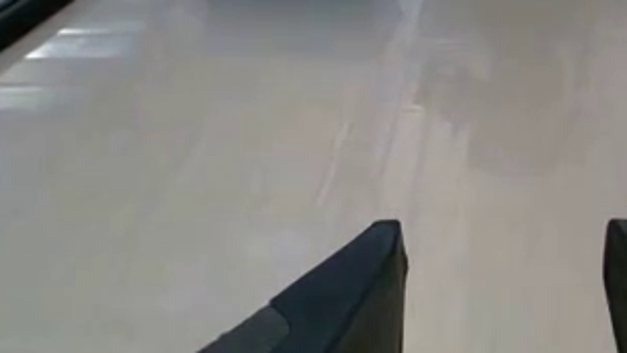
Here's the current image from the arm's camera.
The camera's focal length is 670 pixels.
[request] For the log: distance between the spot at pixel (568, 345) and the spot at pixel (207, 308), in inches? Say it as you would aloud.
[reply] six inches
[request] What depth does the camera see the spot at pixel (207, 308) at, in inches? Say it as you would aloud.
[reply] twelve inches
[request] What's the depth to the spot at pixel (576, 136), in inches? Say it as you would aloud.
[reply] fourteen inches
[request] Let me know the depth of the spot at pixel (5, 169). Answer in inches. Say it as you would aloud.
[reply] sixteen inches
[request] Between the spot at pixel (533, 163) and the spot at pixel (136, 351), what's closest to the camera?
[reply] the spot at pixel (136, 351)
